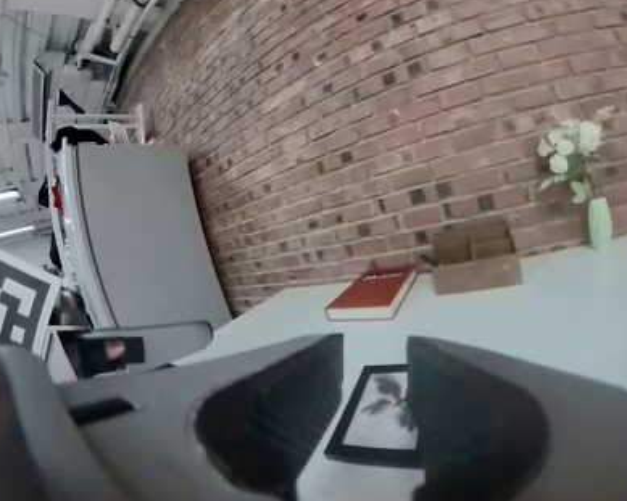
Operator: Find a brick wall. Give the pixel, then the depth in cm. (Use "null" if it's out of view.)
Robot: (485,52), 38.2 cm
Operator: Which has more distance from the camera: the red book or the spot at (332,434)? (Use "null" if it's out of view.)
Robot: red book
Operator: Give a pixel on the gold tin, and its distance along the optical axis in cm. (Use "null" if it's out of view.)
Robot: null
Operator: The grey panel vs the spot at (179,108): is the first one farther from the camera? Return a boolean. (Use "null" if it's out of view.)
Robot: false
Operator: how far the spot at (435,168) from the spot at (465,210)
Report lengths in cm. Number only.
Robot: 13.8
